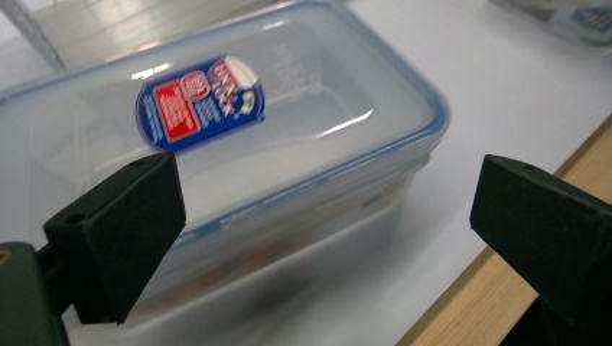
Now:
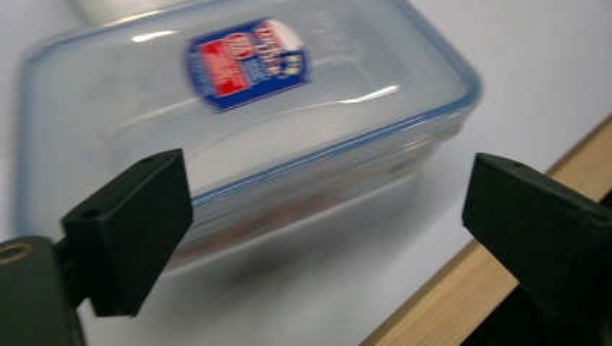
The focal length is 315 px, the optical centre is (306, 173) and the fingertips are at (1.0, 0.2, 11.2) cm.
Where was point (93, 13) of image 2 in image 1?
[67, 60]
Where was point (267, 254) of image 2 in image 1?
[238, 303]
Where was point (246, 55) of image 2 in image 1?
[199, 96]
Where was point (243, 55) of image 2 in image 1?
[196, 96]
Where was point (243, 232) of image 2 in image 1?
[205, 283]
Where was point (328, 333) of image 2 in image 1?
out of view
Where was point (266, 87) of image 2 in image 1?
[218, 128]
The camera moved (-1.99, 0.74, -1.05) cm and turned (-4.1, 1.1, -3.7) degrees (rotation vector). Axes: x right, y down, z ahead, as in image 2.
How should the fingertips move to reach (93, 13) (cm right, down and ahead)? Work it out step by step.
In image 1: (67, 60)
Lens distortion: small
With the camera's turn undone = (67, 60) rotated by (4.1, -1.1, 3.7) degrees = (59, 16)
Disparity in x = 59 - 93 = -34 px
Pixels from centre = 59 - 306 = -247 px
Depth = (focal length * move right - pixels from centre * move ahead) / disparity = (315 * (-1.99) - (-247) * (-1.05)) / (-34) = (-626.85 - 259.35) / (-34) = -886.2 / (-34) = 26.1 cm
Right of the camera ≈ -17.9 cm
Down from the camera ≈ -13.4 cm
From the fingertips = (right, down, depth) - fingertips = (-17.9, -13.4, 26.1) - (1.0, 0.2, 11.2) = (-18.9, -13.6, 14.9) cm
Would closing now pinch that exact spot? no
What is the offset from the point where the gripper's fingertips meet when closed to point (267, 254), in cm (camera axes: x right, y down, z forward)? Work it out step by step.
In image 1: (238, 303)
Lens distortion: small
With the camera's turn undone = (238, 303) rotated by (4.1, -1.1, 3.7) degrees = (226, 273)
Disparity in x = 226 - 267 = -41 px
Pixels from centre = 226 - 306 = -80 px
Depth = (focal length * move right - pixels from centre * move ahead) / disparity = (315 * (-1.99) - (-80) * (-1.05)) / (-41) = (-626.85 - 84) / (-41) = -710.85 / (-41) = 17.3 cm
Right of the camera = (x - centre x) * depth / focal length = (267 - 306) * 17.3 / 315 = -2.1 cm
Down from the camera = (y - centre y) * depth / focal length = (254 - 173) * 17.3 / 315 = 4.4 cm
From the fingertips = (right, down, depth) - fingertips = (-2.1, 4.4, 17.3) - (1.0, 0.2, 11.2) = (-3.1, 4.2, 6.1) cm
Would closing now pinch that exact spot? no
